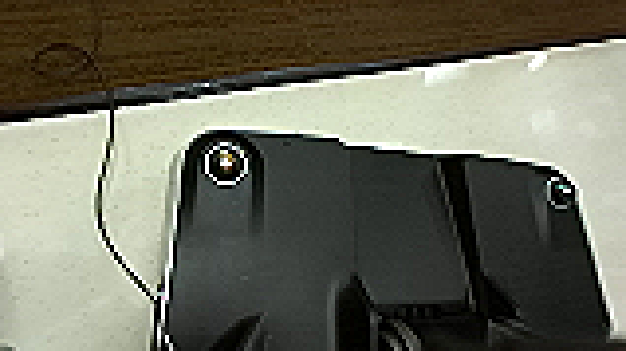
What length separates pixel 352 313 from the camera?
0.440 m

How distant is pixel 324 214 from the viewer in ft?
1.557

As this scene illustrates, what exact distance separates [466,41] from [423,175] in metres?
0.648

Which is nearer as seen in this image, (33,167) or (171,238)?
(171,238)

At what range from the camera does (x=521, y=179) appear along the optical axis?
1.942ft

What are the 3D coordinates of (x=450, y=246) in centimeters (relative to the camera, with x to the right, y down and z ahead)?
(21.4, 11.0, 55.0)

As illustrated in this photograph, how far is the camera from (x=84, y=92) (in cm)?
69.9

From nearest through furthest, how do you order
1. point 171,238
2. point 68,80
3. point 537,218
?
point 171,238
point 537,218
point 68,80

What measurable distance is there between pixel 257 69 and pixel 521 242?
626 mm

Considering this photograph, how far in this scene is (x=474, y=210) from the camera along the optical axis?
548mm

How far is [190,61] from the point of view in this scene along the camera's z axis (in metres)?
0.772

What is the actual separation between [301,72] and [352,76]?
12.3 centimetres

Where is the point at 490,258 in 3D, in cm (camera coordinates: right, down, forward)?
(26.8, 12.5, 53.5)

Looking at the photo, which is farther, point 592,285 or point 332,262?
point 592,285

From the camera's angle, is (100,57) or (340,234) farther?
(100,57)

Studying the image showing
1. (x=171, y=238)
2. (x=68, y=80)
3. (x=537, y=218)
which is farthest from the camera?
(x=68, y=80)

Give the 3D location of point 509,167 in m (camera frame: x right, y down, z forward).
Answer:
(0.329, -0.013, 0.592)

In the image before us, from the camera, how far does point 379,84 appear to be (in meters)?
0.874

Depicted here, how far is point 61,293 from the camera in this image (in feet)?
2.022

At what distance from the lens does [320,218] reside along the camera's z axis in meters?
0.471

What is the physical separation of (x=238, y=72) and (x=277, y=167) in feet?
1.327

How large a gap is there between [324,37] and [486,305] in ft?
2.230

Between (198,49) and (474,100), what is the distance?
712mm
